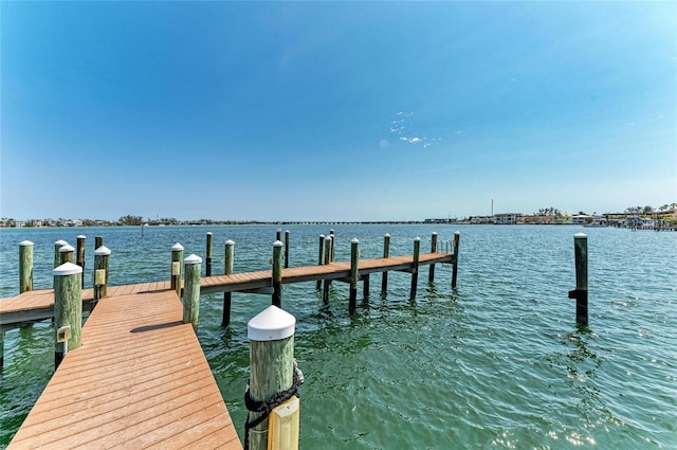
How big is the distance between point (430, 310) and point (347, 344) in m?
4.71

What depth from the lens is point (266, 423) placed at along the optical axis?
2.27 m

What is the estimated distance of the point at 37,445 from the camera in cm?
265

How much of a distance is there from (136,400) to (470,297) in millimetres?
13246

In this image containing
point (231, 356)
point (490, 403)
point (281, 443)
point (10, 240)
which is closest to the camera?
point (281, 443)

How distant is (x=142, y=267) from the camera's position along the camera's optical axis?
67.1ft

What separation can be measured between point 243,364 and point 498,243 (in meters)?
45.9

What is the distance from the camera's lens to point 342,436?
189 inches

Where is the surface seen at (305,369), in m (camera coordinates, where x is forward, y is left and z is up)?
(6.94, 0.81, -3.48)

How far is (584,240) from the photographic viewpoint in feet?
33.5

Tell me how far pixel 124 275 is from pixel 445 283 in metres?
19.2

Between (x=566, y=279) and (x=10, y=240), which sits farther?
(x=10, y=240)

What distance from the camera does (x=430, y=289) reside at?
15.1 metres

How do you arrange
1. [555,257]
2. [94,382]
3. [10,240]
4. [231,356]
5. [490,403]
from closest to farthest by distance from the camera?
[94,382], [490,403], [231,356], [555,257], [10,240]

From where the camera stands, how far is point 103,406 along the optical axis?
3.28 meters

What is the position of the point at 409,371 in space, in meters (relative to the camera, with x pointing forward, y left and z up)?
(6.88, -1.71, -3.50)

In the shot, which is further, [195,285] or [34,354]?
[34,354]

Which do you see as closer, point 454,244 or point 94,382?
point 94,382

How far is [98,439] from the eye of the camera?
9.08ft

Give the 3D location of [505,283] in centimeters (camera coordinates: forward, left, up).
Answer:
(1612, -937, -327)

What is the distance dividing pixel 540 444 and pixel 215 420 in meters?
5.07

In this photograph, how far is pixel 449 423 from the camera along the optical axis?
5133 mm

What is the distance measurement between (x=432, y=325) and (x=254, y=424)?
8.84 metres
